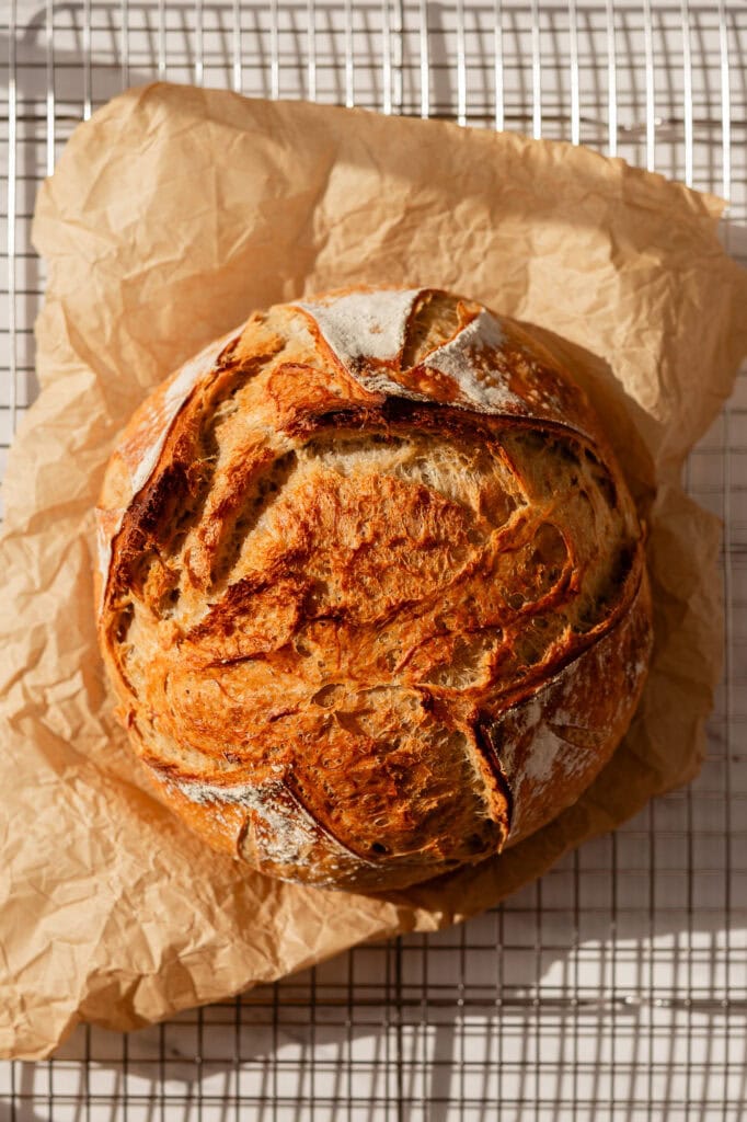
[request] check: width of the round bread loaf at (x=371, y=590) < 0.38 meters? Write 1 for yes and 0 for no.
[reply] 1
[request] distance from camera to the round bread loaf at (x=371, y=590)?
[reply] 55.5 centimeters from the camera.
